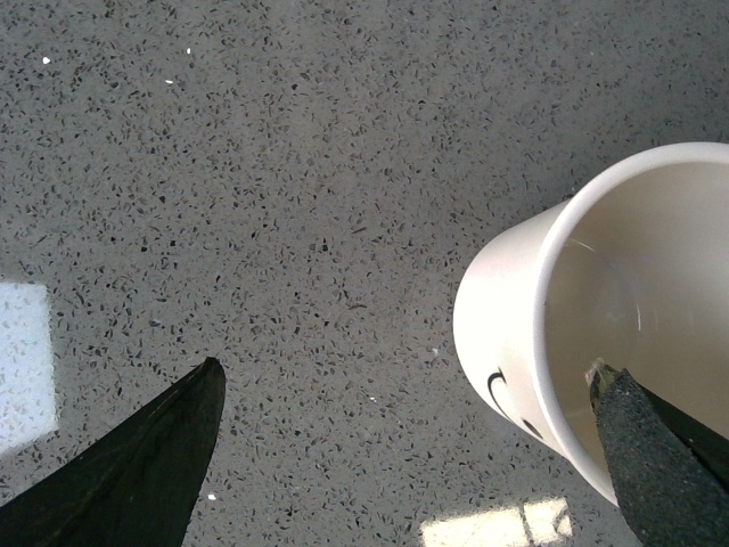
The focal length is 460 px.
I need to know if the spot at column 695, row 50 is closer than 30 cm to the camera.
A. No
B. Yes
B. Yes
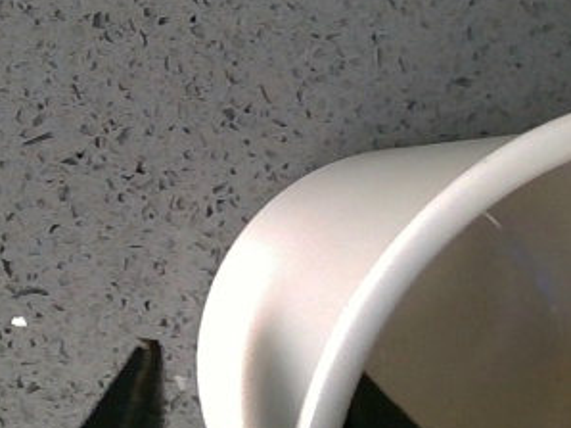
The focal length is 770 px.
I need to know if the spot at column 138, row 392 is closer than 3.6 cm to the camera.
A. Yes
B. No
B. No
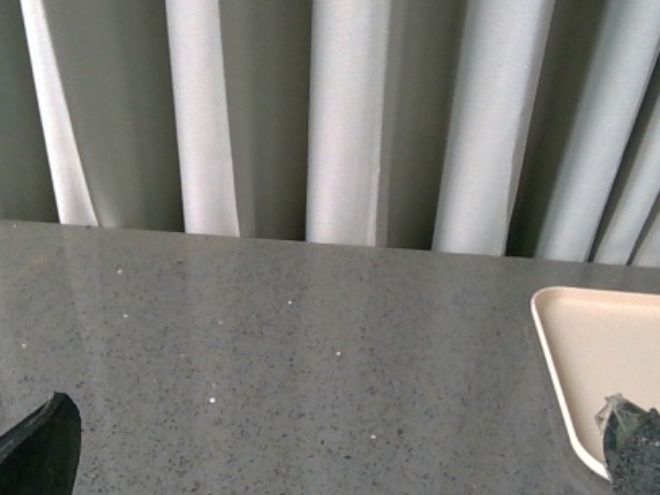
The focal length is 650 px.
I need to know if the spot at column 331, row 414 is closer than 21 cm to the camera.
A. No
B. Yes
A. No
